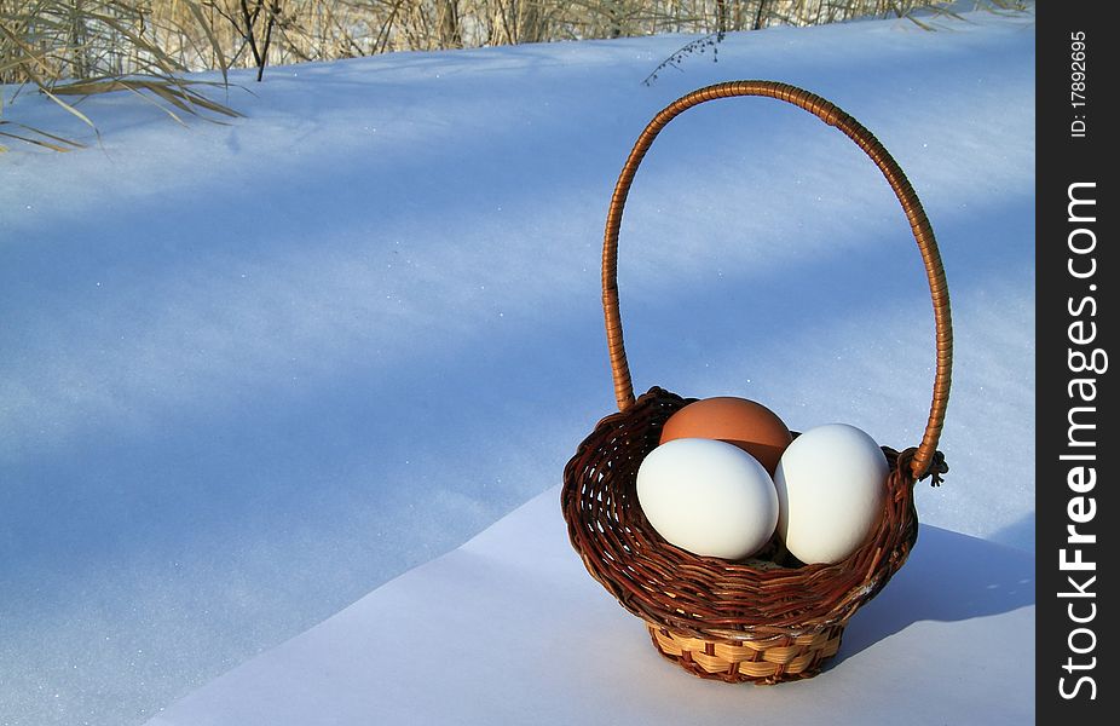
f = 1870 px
The wicker basket sits seven hundred forty millimetres from the camera.
distance from the wicker basket at (721, 589) to the basket base at (750, 656) is roughly thirty-eight millimetres
The distance from the camera to the brown egg at (732, 427) comes out to eight hundred eighteen millimetres.
In this image, the depth of the white egg at (708, 497) is roughly seven hundred fifty-six millimetres.
